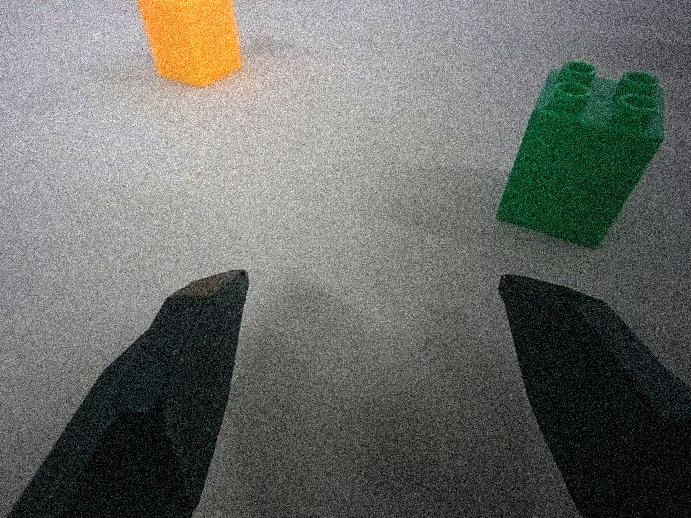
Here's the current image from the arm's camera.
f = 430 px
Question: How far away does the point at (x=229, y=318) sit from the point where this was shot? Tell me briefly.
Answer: Approximately 85 millimeters.

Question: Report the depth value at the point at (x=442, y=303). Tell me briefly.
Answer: Around 117 millimeters.

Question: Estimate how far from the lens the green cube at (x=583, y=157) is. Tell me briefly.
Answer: 117 millimeters.

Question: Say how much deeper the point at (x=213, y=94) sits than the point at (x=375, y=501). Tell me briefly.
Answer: 131 millimeters behind.

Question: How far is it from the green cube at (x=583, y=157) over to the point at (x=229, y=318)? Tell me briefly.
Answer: Approximately 103 millimeters.

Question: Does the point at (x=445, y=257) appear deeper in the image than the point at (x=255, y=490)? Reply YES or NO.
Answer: YES

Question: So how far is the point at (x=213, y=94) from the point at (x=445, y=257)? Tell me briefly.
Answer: They're about 153 millimeters apart.

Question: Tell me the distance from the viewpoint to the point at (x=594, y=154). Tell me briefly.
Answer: Around 115 millimeters.

